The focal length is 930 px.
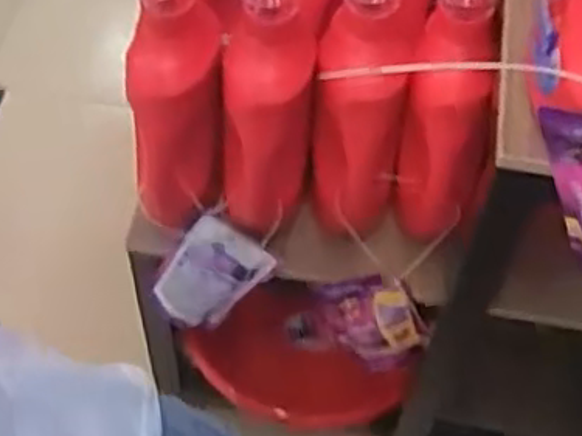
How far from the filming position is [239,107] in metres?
0.867

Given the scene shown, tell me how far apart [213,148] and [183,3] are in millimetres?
172

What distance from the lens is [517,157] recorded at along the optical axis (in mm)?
698

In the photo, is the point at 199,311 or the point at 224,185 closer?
the point at 224,185

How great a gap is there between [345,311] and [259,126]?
264 mm

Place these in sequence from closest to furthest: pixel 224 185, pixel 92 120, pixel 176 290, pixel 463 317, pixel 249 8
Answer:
pixel 249 8, pixel 224 185, pixel 176 290, pixel 463 317, pixel 92 120

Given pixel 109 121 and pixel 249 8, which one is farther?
pixel 109 121

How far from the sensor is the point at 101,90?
1.936m

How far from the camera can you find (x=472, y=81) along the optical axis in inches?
33.81

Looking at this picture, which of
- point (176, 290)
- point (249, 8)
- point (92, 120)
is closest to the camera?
point (249, 8)

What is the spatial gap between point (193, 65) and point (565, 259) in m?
0.503

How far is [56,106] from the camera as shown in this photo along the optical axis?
6.154 ft

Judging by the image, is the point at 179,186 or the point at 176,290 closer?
the point at 179,186

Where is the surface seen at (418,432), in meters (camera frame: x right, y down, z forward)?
(0.187, 0.314, 1.414)

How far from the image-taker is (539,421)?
1.363 m

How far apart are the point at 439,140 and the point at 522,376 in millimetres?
562

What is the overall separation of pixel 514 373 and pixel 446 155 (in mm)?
537

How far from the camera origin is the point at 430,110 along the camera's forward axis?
882 millimetres

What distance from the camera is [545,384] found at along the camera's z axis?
4.403ft

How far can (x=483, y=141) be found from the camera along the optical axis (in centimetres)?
90.4

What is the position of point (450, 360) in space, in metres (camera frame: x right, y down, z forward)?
(0.229, 0.203, 1.369)

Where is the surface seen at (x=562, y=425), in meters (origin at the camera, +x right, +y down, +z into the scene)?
(0.380, 0.289, 1.352)
